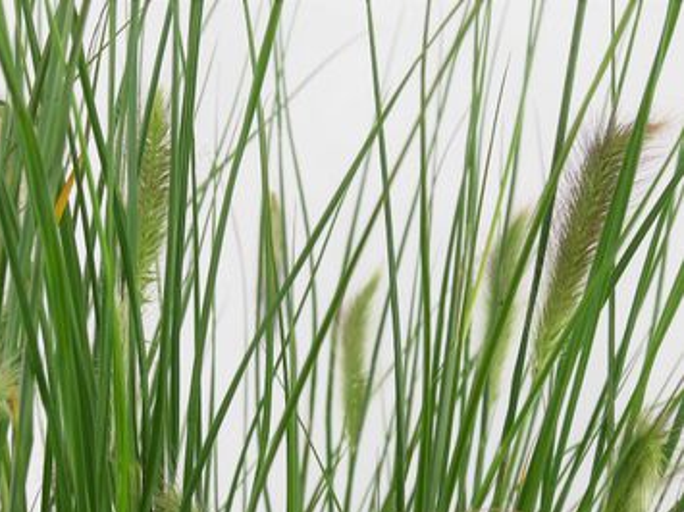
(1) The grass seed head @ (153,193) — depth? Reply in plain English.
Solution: Roughly 86.2 cm from the viewpoint.
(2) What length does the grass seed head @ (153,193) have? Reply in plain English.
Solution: Maybe 8.0 cm.
